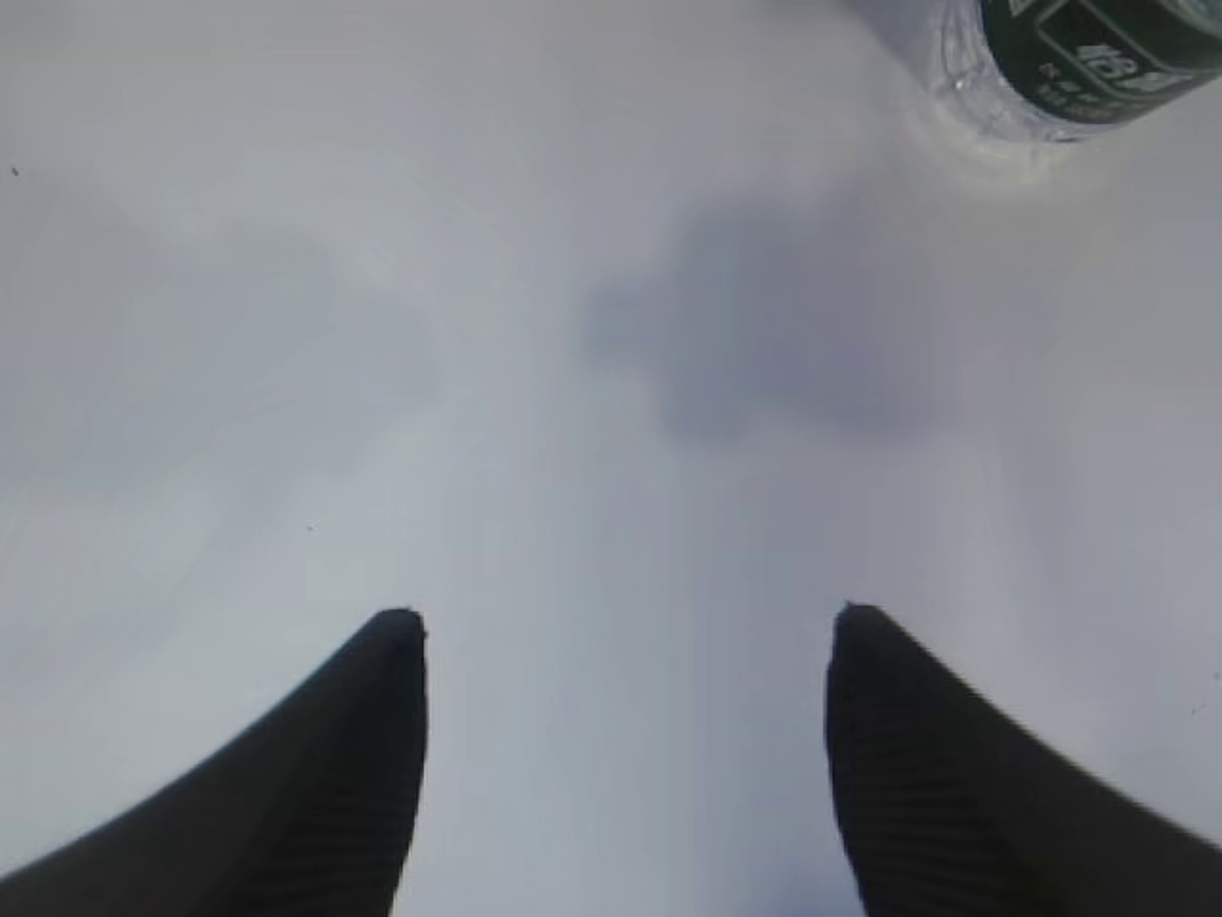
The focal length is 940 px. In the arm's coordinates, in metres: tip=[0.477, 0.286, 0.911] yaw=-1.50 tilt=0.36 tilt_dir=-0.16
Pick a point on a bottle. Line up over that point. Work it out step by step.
Bottle: at (1041, 71)
Spot straight below the gripper: (578, 536)
Offset right in the image ≈ 0.105 m
Offset up in the image ≈ 0.115 m
Image right, in the arm's axes = (cos(yaw), sin(yaw)) = (cos(-1.50), sin(-1.50)) = (0.071, -0.997)
Image up, in the arm's axes = (-sin(yaw), cos(yaw)) = (0.997, 0.071)
Move = offset right * image right + offset up * image up = 0.105 * (0.071, -0.997) + 0.115 * (0.997, 0.071) = (0.122, -0.097) m
Target = tip + move = (0.477, 0.286) + (0.122, -0.097) = (0.599, 0.189) m
Length of the move = sqrt(0.122^2 + (-0.097)^2) = 0.156 m
Lined up already (within 0.02 m)? 0.156 >= 0.02, so no
